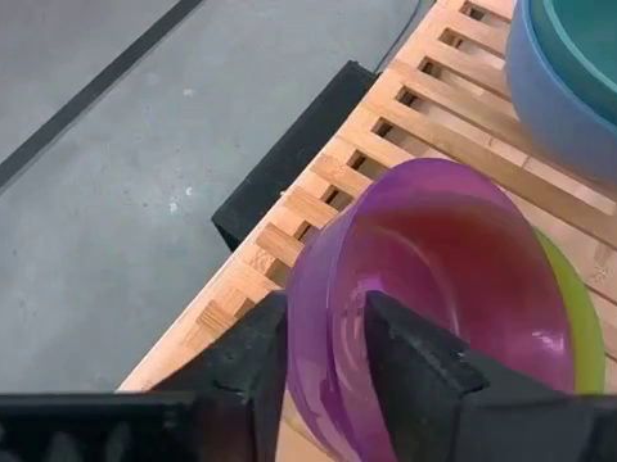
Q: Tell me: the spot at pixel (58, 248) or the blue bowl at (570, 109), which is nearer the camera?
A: The blue bowl at (570, 109).
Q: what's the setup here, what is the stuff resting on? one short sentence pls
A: The items are on a slatted light wood surface above a grey floor.
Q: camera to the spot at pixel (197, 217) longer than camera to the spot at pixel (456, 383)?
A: Yes.
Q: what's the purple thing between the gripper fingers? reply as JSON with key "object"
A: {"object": "bowl"}
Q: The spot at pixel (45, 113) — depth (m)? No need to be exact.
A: 1.4 m.
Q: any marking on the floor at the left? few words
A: a dark straight stripe
